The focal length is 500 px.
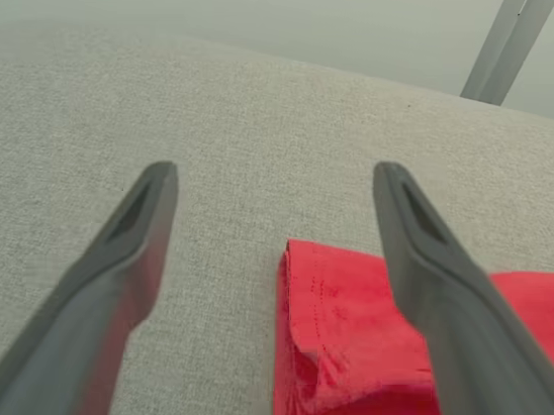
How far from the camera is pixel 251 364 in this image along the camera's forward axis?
225 mm

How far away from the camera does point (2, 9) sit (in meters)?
0.764

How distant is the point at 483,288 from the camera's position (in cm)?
7.7

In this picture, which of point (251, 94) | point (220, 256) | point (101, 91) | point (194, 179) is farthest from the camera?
point (251, 94)

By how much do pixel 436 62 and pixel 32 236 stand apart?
2.304 ft

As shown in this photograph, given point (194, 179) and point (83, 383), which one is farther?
point (194, 179)

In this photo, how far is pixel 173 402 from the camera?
208 millimetres

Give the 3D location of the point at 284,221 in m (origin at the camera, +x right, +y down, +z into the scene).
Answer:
(0.004, 0.007, 0.290)

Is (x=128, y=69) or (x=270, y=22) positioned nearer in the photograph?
(x=128, y=69)

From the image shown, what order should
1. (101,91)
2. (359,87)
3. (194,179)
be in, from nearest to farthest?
(194,179)
(101,91)
(359,87)

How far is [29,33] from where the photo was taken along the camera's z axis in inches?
17.17

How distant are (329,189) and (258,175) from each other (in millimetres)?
46

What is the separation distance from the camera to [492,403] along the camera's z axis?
0.065 meters

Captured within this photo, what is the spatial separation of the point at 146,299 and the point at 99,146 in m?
0.250

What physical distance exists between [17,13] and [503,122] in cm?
75.5

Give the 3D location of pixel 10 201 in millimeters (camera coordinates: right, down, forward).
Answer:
(-146, -3, 262)

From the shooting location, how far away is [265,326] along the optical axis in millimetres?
239

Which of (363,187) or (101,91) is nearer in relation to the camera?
(363,187)

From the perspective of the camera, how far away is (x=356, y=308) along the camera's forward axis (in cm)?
23.6

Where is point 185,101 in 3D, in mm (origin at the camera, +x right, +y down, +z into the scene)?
(-70, -82, 370)

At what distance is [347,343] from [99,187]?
0.533ft

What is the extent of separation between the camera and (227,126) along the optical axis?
1.156 feet
